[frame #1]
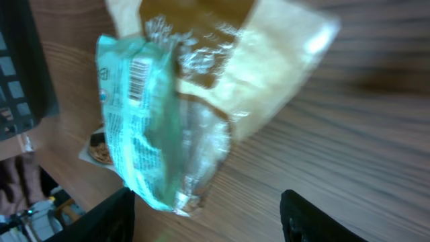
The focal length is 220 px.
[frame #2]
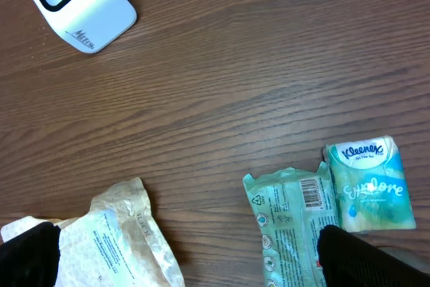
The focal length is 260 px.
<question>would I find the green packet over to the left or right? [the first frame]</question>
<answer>Left.</answer>
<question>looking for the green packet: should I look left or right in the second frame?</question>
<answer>Right.</answer>
